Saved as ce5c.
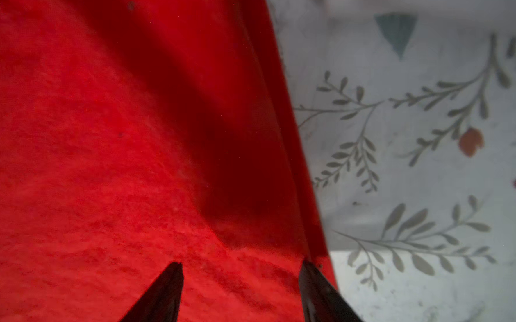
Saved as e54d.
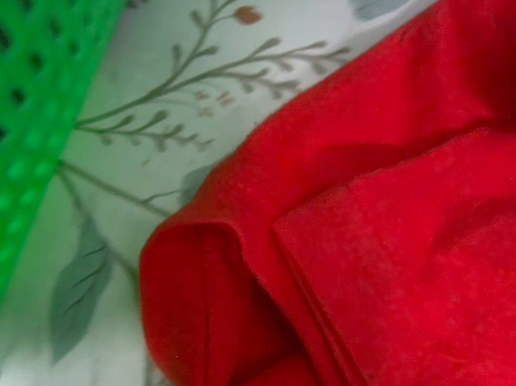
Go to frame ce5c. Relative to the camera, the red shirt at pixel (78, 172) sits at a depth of 0.100 metres.
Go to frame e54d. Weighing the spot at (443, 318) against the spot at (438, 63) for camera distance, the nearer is the spot at (443, 318).
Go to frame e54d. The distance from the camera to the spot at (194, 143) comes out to 0.113 metres.
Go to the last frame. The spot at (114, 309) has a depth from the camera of 0.097 metres.
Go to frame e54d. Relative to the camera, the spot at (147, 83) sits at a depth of 0.116 metres.
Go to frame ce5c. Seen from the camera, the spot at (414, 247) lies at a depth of 0.099 metres.
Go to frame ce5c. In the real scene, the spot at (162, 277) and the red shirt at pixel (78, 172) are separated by 0.077 metres, point to point.
